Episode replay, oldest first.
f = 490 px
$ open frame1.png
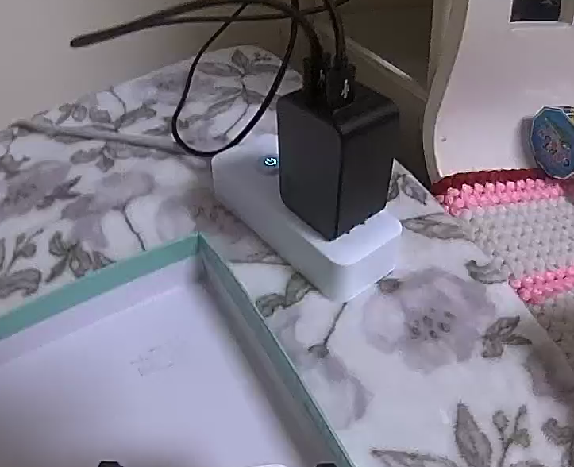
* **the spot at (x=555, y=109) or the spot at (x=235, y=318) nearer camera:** The spot at (x=235, y=318).
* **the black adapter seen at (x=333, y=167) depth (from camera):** 21 cm.
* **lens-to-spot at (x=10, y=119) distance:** 41 cm.
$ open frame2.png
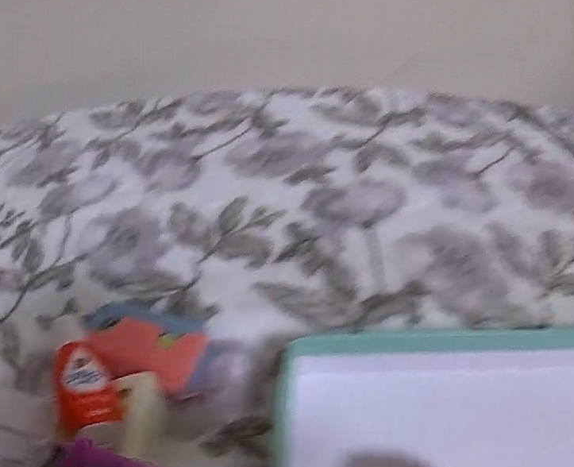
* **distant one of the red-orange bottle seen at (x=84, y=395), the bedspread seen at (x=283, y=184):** The bedspread.
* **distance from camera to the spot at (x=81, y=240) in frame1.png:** 28 cm.
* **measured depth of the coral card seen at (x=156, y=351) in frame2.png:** 23 cm.
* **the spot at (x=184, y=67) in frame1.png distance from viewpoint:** 45 cm.
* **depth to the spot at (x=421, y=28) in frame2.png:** 41 cm.
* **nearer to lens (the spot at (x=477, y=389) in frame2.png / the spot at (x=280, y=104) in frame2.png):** The spot at (x=477, y=389) in frame2.png.
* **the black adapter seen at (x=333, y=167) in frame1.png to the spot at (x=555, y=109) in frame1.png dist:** 23 cm.
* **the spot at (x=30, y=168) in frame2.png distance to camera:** 40 cm.
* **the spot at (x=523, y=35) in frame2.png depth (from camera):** 40 cm.
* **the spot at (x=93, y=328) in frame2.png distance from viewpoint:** 25 cm.
